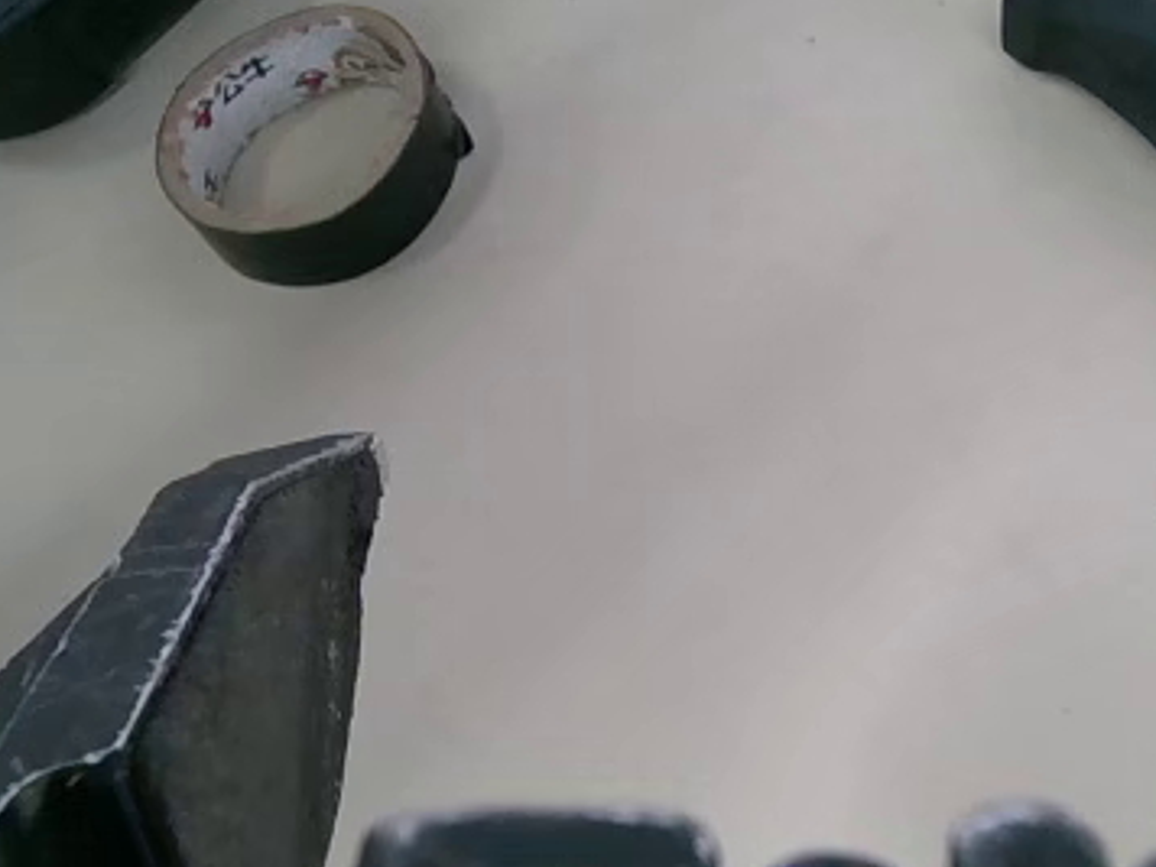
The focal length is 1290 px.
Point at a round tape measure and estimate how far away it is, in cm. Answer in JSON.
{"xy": [310, 147], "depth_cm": 24.4}
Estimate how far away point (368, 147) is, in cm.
24.2
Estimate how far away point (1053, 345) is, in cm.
21.0
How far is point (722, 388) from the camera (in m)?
0.214
